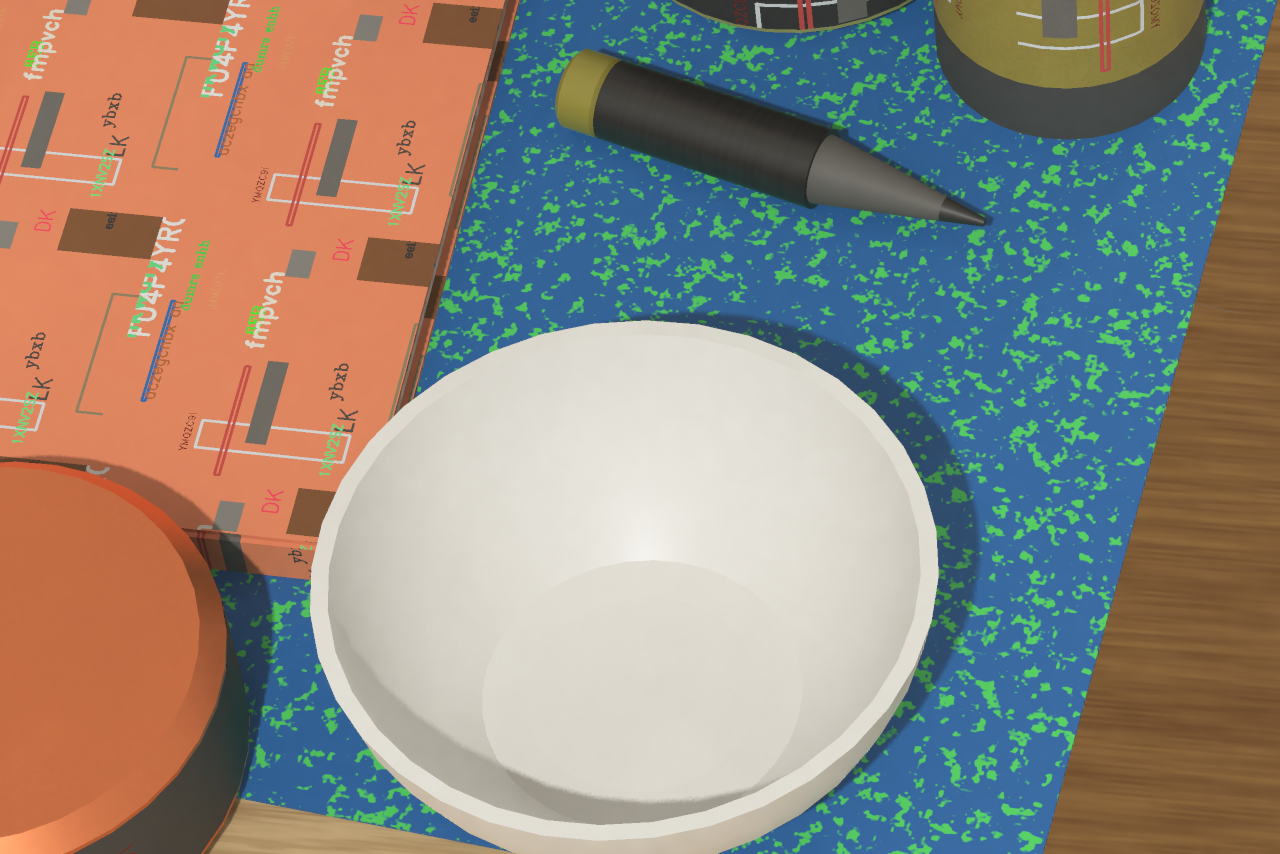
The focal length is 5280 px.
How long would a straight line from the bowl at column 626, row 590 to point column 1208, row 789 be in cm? About 75.7 centimeters
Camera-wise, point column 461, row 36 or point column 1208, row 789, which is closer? Point column 461, row 36
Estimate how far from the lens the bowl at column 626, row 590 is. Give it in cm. About 93.1 centimeters
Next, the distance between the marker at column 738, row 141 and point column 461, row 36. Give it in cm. About 6.2 centimeters
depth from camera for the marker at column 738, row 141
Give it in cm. About 97.6 centimeters
